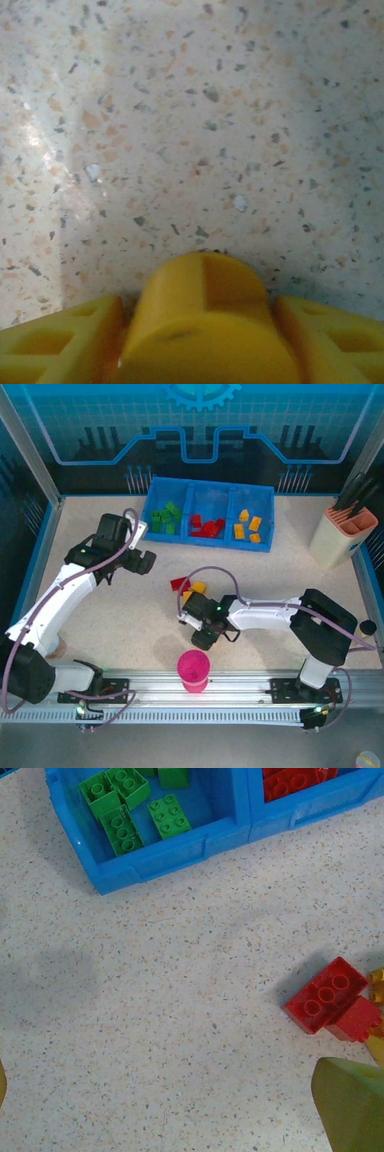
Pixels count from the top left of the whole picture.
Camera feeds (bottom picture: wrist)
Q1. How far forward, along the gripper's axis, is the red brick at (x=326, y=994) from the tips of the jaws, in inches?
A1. 6

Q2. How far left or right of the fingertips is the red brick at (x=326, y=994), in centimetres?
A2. right: 14

